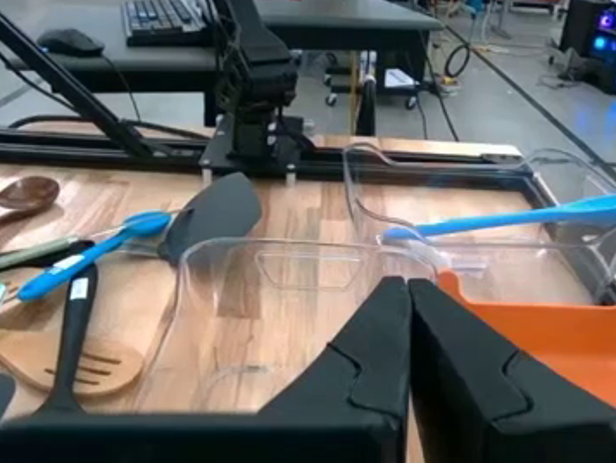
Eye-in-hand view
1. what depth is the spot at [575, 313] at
About 17.1 inches
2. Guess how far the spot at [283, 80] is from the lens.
About 27.0 inches
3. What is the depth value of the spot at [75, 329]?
About 17.6 inches
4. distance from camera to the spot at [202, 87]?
About 40.6 inches
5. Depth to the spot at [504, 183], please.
About 29.1 inches
